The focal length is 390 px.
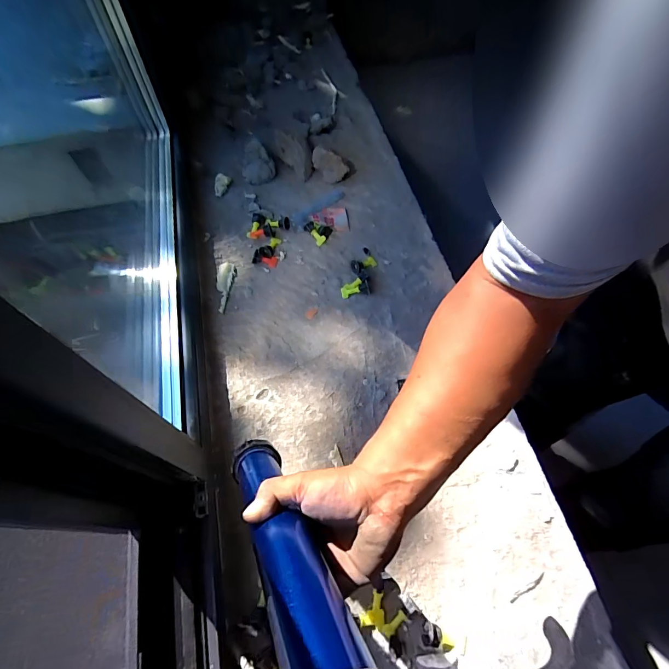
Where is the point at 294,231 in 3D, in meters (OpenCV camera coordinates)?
(-0.100, -0.258, 0.963)

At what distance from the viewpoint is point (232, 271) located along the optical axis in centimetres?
91.0

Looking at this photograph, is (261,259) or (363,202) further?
(363,202)

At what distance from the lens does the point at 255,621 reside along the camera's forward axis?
1.910 ft

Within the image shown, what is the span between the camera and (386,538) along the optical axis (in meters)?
0.341

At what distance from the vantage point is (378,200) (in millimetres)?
1024

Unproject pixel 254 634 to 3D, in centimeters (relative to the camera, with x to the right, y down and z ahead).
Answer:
(-11.8, 44.2, 57.0)

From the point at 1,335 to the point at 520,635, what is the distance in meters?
0.754

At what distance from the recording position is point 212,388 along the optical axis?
0.774 m

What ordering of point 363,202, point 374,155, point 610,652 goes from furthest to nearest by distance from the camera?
1. point 374,155
2. point 363,202
3. point 610,652

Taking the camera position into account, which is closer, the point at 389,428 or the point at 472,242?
the point at 389,428

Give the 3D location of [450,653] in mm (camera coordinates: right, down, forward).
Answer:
(171, 470, 568)

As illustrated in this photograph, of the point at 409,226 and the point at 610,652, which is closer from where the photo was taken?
the point at 610,652

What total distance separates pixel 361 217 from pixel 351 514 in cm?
80.1

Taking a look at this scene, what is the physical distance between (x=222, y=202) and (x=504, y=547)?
3.220 feet

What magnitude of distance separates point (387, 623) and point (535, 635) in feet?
0.748

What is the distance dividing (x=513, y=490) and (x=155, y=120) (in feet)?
3.987

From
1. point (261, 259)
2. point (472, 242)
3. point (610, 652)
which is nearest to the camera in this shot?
point (610, 652)

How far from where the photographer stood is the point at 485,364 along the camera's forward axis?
35.7 centimetres

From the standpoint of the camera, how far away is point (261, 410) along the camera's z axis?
0.746 meters

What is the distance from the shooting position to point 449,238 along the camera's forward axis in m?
1.770

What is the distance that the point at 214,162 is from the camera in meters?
1.080

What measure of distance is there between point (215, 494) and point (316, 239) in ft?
1.974
